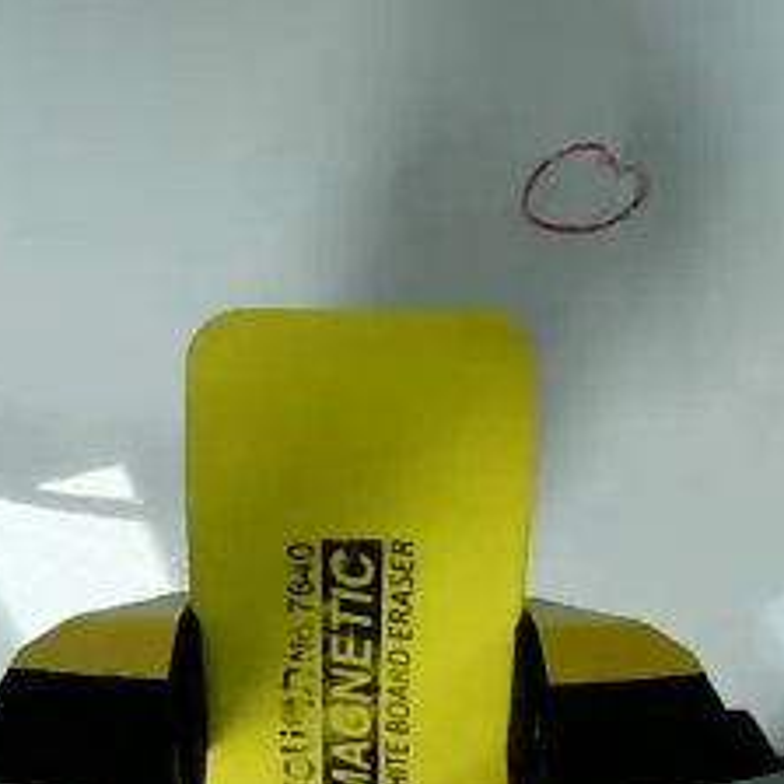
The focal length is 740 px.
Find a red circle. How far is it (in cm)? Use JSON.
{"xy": [582, 183], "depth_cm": 21.0}
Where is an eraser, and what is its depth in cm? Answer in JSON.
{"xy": [358, 607], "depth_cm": 8.8}
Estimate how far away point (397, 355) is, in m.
0.093
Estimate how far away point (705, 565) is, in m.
0.218
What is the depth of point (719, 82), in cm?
21.2
